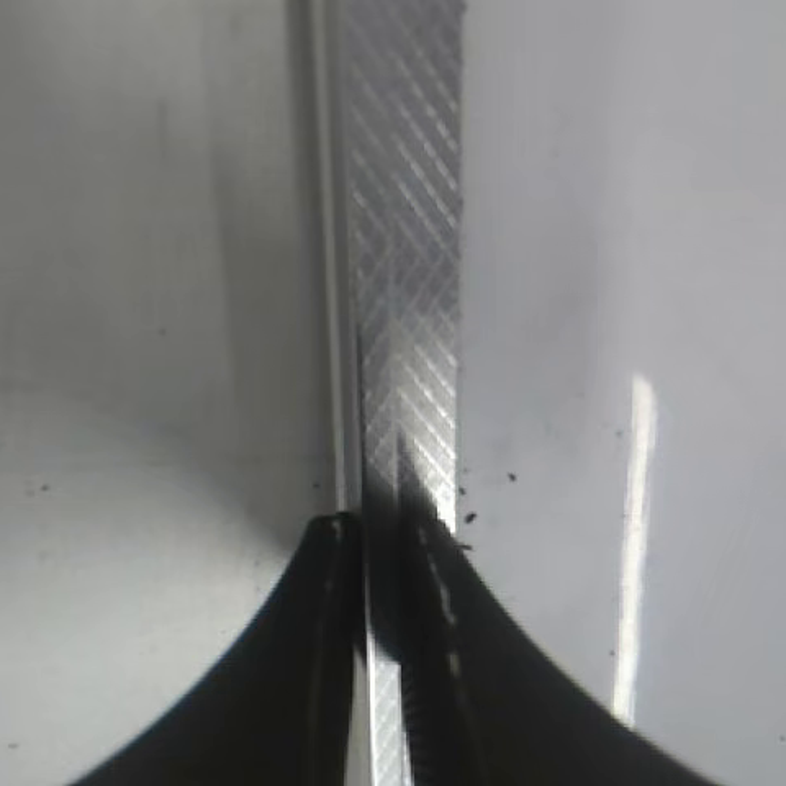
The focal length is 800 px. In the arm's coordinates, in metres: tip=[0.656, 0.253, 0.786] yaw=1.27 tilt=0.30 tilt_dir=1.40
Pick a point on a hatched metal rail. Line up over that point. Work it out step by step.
Hatched metal rail: pixel (406, 246)
Going straight down, the gripper lands at: (350, 573)
Offset right in the picture ≈ 0.005 m
Offset up in the picture ≈ 0.053 m
Picture right, in the arm's axes = (cos(yaw), sin(yaw)) = (cos(1.27), sin(1.27)) = (0.296, 0.955)
Picture up, in the arm's axes = (-sin(yaw), cos(yaw)) = (-0.955, 0.296)
Move = offset right × picture right + offset up × picture up = 0.005 × (0.296, 0.955) + 0.053 × (-0.955, 0.296) = (-0.049, 0.020) m
New position = tip + move = (0.656, 0.253) + (-0.049, 0.020) = (0.607, 0.273) m
Distance to move = √((-0.049)² + 0.020²) = 0.053 m
Already lined up (within 0.02 m)? 0.053 ≥ 0.02, so no
